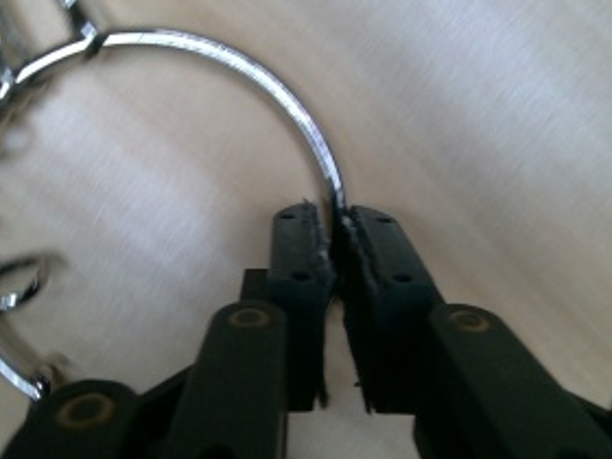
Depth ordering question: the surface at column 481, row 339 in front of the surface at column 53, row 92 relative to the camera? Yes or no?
yes
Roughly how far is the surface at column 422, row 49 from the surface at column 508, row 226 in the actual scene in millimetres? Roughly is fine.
46 mm
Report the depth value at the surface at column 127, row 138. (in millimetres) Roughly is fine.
102 mm
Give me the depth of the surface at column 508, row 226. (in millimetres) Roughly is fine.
114 mm
